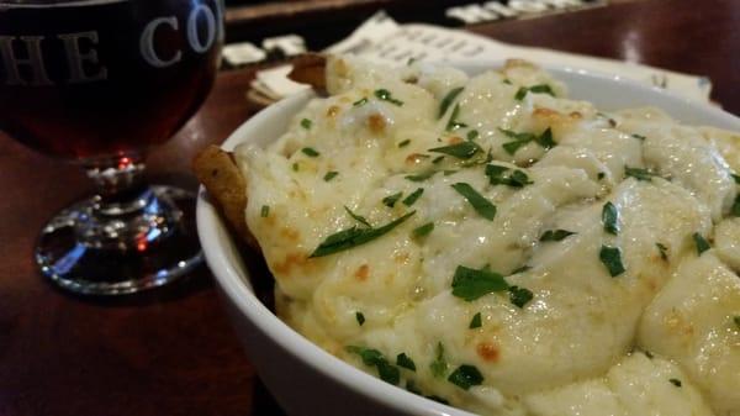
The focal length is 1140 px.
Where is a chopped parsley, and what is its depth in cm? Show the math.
Position in the image: (354, 237)
Edge pixels: (308, 256), (415, 212)
Size in the image = sqrt((415 - 308)^2 + (256 - 212)^2) = 116 px
Physical size: about 3.0 cm
Depth = focal length * physical size / size in the image = 1140 * 3.0 / 116 = 29.5 cm
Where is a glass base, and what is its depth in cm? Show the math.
Position in the image: (128, 251)
Edge pixels: (36, 262), (195, 231)
Size in the image = sqrt((195 - 36)^2 + (262 - 231)^2) = 162 px
Physical size: about 5.9 cm
Depth = focal length * physical size / size in the image = 1140 * 5.9 / 162 = 41.5 cm
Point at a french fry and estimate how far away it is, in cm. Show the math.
Position in the image: (225, 188)
Edge pixels: (206, 147), (257, 249)
Size in the image = sqrt((257 - 206)^2 + (249 - 147)^2) = 114 px
Physical size: about 3.2 cm
Depth = focal length * physical size / size in the image = 1140 * 3.2 / 114 = 32.0 cm
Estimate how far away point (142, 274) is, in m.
0.398
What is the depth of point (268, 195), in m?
0.311
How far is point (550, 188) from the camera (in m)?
0.300
